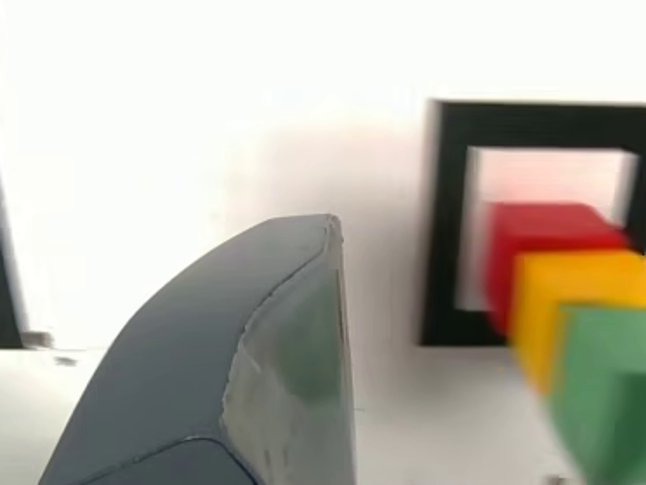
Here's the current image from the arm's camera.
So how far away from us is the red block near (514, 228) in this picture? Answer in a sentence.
The estimated depth of the red block near (514, 228) from the camera is 24.6 cm.

